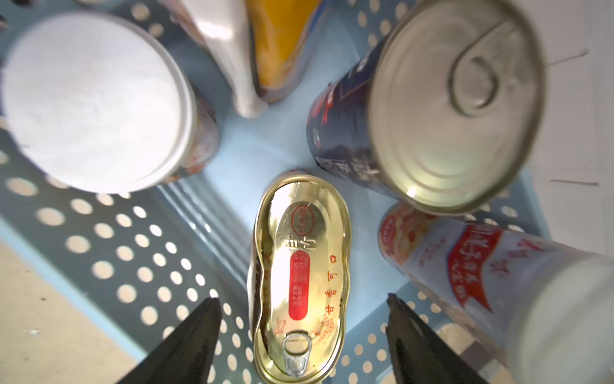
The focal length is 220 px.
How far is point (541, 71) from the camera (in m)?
0.083
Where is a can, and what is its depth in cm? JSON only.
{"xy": [423, 125], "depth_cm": 7.9}
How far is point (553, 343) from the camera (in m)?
0.088
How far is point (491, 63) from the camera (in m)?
0.079
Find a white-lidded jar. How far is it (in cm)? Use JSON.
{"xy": [109, 124], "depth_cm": 8.9}
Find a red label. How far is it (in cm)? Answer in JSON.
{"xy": [299, 260], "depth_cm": 14.7}
